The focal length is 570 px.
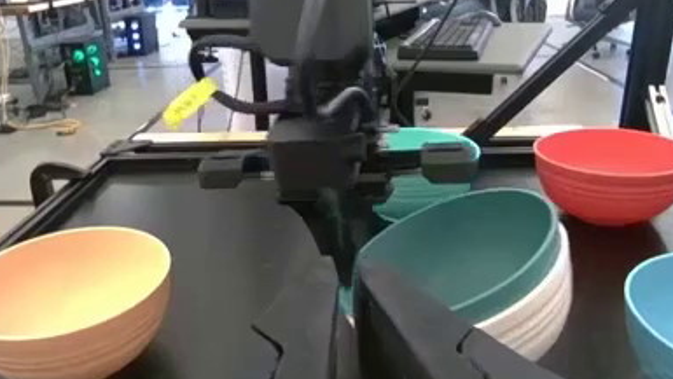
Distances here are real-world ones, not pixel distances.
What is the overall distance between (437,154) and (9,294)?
1.116 ft

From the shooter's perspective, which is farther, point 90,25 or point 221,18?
point 90,25

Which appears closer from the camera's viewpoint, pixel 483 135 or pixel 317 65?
pixel 317 65

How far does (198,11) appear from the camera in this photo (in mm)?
1357

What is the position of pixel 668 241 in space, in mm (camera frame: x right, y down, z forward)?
(324, 52, 577)

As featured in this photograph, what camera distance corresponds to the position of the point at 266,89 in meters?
1.806

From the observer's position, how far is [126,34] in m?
5.691

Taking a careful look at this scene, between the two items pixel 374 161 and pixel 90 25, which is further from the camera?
pixel 90 25

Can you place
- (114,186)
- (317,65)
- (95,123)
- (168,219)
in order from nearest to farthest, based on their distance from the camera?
(317,65) < (168,219) < (114,186) < (95,123)

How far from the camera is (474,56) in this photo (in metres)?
1.143

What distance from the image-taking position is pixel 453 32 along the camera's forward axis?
1.305 meters

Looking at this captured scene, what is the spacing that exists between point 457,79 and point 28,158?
3.227 meters

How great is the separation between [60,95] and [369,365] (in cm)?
525.2

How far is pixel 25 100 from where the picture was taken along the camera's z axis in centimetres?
450.5

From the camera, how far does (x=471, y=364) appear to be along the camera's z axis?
0.217ft

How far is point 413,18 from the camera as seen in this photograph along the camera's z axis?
145.0 centimetres

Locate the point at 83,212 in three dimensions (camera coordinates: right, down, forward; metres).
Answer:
(-0.311, 0.028, 0.669)

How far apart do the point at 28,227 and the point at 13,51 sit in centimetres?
478.0

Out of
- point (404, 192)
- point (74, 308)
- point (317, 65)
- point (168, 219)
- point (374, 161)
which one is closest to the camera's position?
point (317, 65)

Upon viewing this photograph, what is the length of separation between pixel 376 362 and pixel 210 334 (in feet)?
1.282

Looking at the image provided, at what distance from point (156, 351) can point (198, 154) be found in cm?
43.5

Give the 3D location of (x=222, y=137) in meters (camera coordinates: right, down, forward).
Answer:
(-0.185, -0.084, 0.901)

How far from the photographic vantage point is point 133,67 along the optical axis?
5.687m
